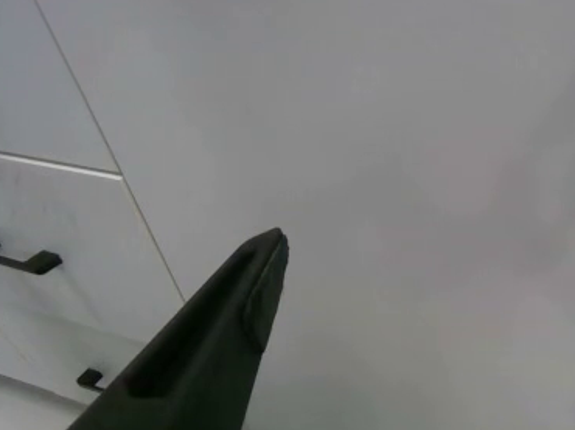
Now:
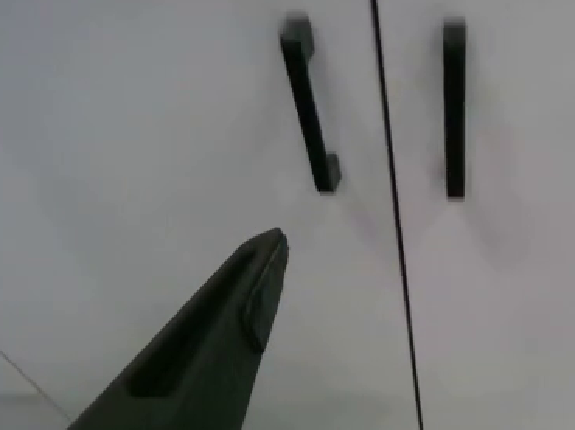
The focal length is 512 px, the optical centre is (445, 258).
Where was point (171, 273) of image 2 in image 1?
[381, 261]
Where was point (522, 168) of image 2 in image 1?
out of view
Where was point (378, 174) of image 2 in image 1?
out of view
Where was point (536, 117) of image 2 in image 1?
out of view
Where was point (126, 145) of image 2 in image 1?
[386, 109]
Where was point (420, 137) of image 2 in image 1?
out of view
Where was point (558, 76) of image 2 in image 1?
out of view
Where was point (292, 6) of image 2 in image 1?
out of view
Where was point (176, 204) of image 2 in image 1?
[416, 186]
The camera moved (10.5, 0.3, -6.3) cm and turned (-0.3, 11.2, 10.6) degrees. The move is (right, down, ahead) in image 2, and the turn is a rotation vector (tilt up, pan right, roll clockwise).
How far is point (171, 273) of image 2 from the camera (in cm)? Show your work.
In image 1: (381, 261)
Lens distortion: small
Without the rotation = (381, 261) rotated by (0.3, -11.2, -10.6) degrees = (278, 280)
Disparity in x = 278 - 171 = 107 px
Pixels from centre = 278 - 445 = -167 px
Depth = (focal length × move right - pixels from centre × move ahead) / disparity = (512 × 10.5 - (-167) × (-6.3)) / 107 = (5376 - 1052.1) / 107 = 4323.9 / 107 = 40.4 cm
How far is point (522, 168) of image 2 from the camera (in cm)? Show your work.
In image 1: out of view, so can't triangulate
Depth ≈ 33.3 cm
